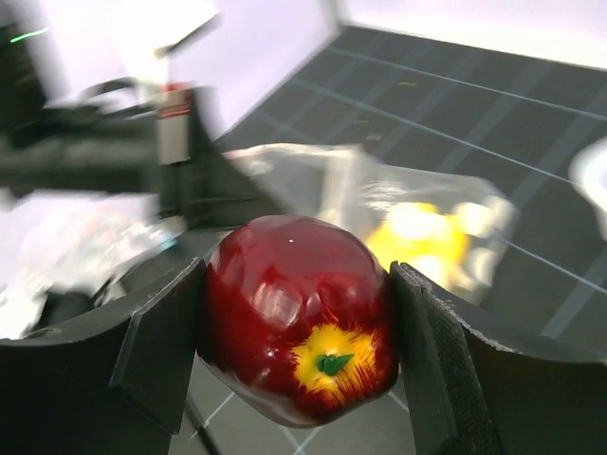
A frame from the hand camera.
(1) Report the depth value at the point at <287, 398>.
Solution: 9.8cm.
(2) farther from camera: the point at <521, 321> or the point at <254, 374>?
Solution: The point at <521, 321> is farther.
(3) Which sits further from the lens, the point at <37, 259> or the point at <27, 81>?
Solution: The point at <37, 259> is further away.
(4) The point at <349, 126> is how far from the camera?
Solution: I'd say 63.6cm.
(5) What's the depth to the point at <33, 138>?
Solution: Around 22.7cm.
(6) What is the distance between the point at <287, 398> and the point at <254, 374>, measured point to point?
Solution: It comes to 1.1cm.
